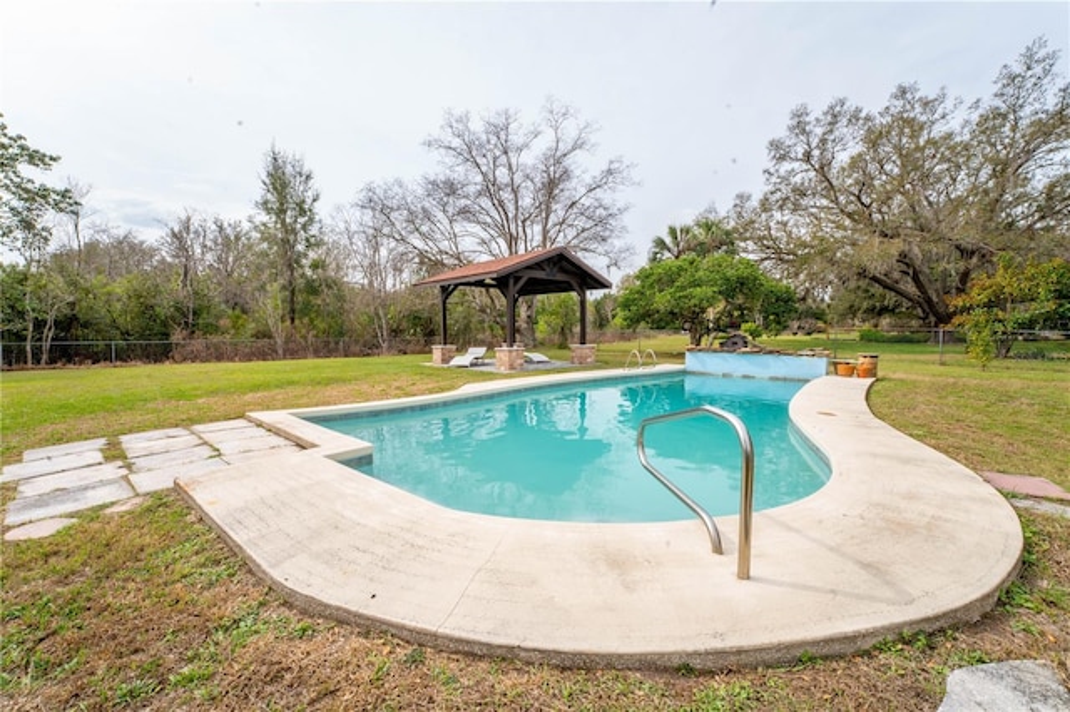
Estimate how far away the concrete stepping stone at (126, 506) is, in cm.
315.8
